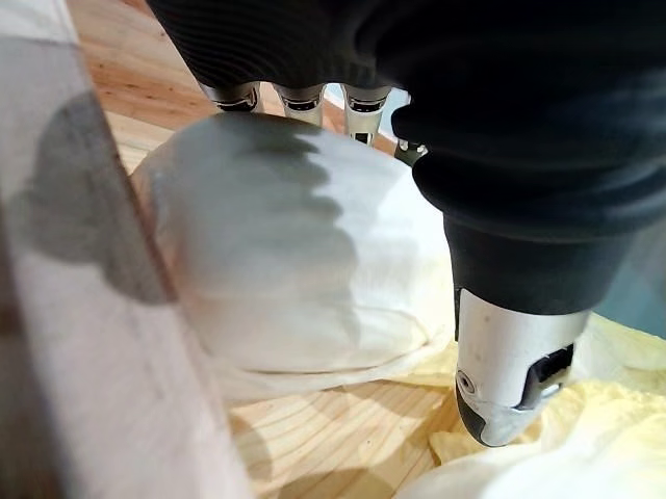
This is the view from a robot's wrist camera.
<question>I need the depth offset of the spot at [210, 204] relative to the spot at [562, 335], please.
a. 1.1in
b. 0.6in</question>
<answer>a. 1.1in</answer>
<question>how much deeper in the frame is the cabbage at pixel [303, 251] than the spot at [92, 274]
a. 1.1in
b. 0.7in
c. 1.8in
d. 2.9in</question>
<answer>a. 1.1in</answer>
<question>At what distance from the camera does the spot at [532, 314] appear?
a. 4.3in
b. 2.7in</question>
<answer>b. 2.7in</answer>
<question>Depth of the spot at [112, 309] from the viewer?
a. 1.5in
b. 2.7in
c. 5.0in</question>
<answer>b. 2.7in</answer>
<question>Estimate how far the spot at [210, 204] lies from the cabbage at pixel [303, 251] in the physical scene.
a. 1.3in
b. 0.6in
c. 0.3in</question>
<answer>a. 1.3in</answer>
<question>Please report the distance between the lens and the spot at [554, 53].
a. 1.6in
b. 0.9in</question>
<answer>a. 1.6in</answer>
